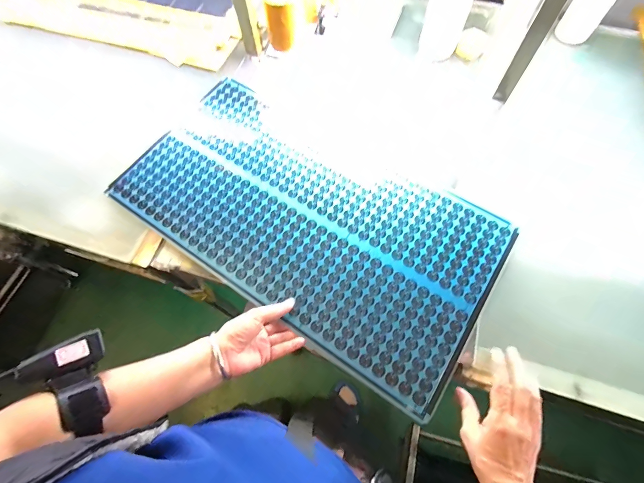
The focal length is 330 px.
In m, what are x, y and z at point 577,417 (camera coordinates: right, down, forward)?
(0.900, 0.620, 1.162)

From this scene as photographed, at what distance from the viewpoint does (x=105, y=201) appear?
0.596 metres

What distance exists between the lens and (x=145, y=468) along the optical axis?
0.187m

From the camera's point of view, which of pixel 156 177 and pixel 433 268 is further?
pixel 156 177

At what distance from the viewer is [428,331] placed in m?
0.465

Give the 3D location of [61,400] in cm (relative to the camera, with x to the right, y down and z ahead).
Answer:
(-23.8, 14.6, 30.2)

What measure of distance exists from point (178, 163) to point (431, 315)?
0.507 m

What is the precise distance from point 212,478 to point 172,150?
0.572m

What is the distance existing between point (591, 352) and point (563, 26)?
67.5 cm

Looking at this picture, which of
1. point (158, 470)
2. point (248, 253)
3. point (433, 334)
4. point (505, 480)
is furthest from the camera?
point (248, 253)

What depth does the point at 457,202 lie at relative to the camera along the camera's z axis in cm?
55.5

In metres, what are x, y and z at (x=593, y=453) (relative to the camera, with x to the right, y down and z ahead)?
(0.911, 0.710, 1.105)

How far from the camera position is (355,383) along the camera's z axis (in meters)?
1.156

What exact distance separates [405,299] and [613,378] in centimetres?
30.7

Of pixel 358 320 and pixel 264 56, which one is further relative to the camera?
pixel 264 56

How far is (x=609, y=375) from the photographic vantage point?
1.530ft

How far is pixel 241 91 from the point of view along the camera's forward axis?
0.675 meters

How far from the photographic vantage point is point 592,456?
1.104m

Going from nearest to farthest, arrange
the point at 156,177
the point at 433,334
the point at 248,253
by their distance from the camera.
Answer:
the point at 433,334, the point at 248,253, the point at 156,177

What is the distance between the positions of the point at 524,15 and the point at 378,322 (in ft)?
2.090

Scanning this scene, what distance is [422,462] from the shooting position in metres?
0.993

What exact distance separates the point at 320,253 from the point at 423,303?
0.171 meters

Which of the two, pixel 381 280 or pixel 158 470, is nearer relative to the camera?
pixel 158 470
